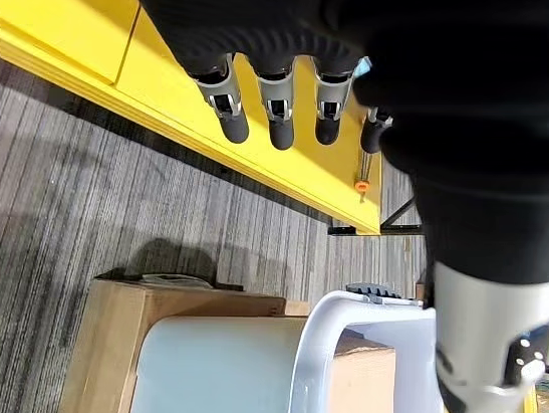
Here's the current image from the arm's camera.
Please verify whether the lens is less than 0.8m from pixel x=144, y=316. Yep.
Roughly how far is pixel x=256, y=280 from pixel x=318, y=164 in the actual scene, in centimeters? Straight line: 31.9cm.
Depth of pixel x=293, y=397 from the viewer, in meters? Roughly 0.223m from the viewpoint.
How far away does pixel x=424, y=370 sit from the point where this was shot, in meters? About 0.479m.
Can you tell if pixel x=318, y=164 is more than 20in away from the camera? Yep.
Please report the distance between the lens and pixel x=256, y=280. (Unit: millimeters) I'd say 767mm.
